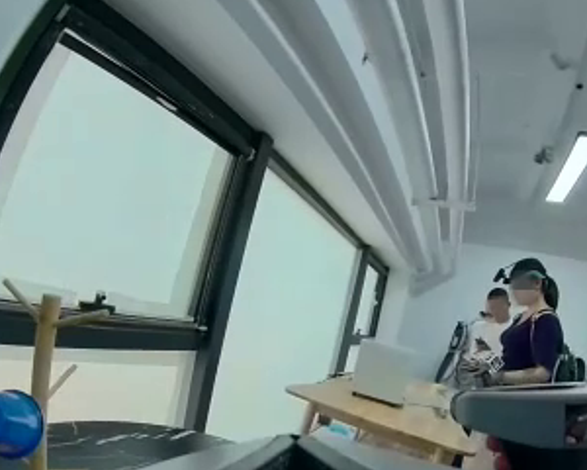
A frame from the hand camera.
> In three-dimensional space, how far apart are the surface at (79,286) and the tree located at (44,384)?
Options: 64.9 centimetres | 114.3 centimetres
64.9 centimetres
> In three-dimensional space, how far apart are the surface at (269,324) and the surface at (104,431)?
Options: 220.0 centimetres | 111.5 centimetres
111.5 centimetres
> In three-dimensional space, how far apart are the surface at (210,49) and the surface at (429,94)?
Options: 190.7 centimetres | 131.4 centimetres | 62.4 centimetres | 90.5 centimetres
90.5 centimetres
